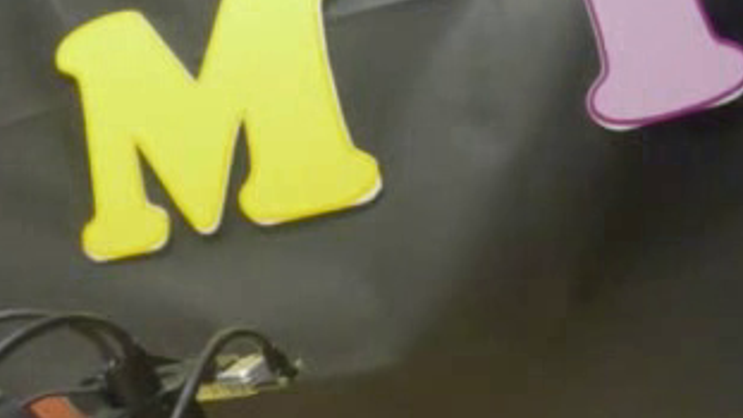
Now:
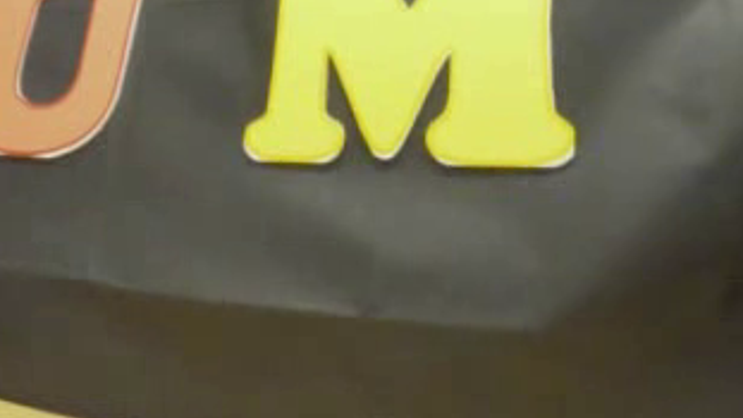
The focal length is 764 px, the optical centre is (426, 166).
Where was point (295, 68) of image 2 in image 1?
[110, 164]
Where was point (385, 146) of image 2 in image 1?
[207, 220]
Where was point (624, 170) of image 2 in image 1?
[435, 188]
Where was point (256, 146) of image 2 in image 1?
[96, 247]
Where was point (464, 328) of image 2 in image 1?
[329, 381]
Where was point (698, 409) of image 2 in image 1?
[592, 412]
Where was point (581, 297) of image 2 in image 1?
[431, 325]
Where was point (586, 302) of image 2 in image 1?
[438, 329]
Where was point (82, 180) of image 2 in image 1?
out of view
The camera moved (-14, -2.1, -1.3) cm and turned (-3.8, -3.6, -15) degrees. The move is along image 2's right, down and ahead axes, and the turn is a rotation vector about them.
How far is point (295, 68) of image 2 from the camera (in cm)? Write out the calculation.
Match in image 1: (110, 164)
Lens distortion: too large to triangulate
Depth by eye ≈ 85.2 cm
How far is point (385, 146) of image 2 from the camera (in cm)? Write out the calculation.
Match in image 1: (207, 220)
Lens distortion: too large to triangulate
Depth by eye ≈ 80.8 cm
